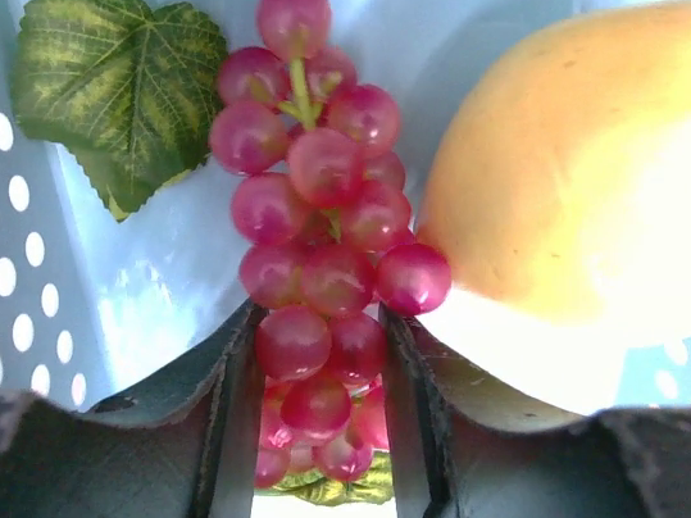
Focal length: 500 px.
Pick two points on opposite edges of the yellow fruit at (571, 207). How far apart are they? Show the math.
Real size ≈ 6.2 cm
Opposite edges: (571, 19), (571, 323)
Size in pixels = 323 - 19 = 304 px
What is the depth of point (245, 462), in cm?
10.8
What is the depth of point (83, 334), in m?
0.149
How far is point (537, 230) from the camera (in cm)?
9.8
